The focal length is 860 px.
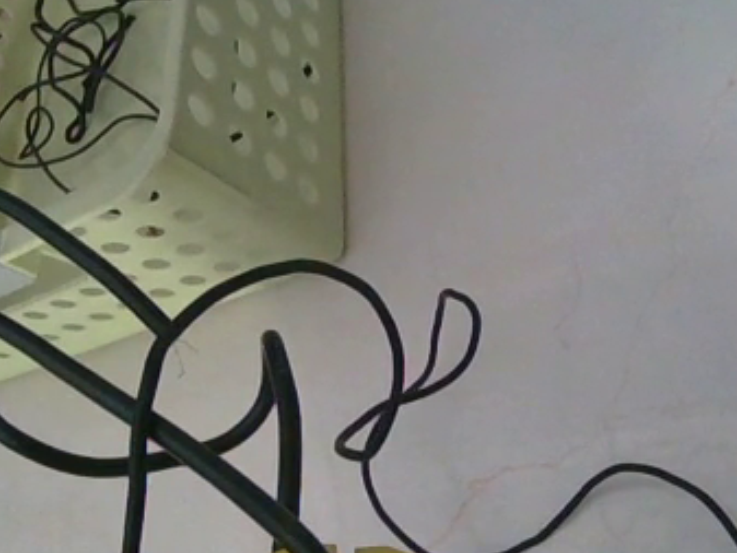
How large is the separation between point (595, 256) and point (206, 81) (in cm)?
10.6

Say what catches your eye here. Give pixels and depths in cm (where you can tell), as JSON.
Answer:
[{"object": "green basket", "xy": [237, 1], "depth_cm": 23.6}, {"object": "looped black cable", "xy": [630, 468]}, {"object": "black knot", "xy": [73, 77], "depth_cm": 39.4}]

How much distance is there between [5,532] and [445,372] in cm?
19.2

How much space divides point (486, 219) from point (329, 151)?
5.7cm

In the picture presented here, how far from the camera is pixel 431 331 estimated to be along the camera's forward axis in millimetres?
236

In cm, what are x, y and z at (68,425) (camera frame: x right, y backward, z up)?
(-11.1, -31.4, -5.5)

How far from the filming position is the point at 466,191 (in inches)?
9.69

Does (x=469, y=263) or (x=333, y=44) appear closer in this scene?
(x=469, y=263)

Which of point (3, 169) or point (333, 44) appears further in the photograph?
point (3, 169)

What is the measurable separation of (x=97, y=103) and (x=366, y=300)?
0.190 meters

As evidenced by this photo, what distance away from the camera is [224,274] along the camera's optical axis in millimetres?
261

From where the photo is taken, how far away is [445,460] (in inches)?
8.67

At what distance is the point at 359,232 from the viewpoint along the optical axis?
264mm

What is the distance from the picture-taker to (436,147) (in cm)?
25.8

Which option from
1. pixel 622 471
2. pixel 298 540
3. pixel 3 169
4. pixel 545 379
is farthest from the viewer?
pixel 3 169

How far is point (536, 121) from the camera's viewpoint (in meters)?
0.241

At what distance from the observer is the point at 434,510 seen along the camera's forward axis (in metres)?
0.217

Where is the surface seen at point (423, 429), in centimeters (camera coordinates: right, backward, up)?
(1.4, -22.7, -4.0)
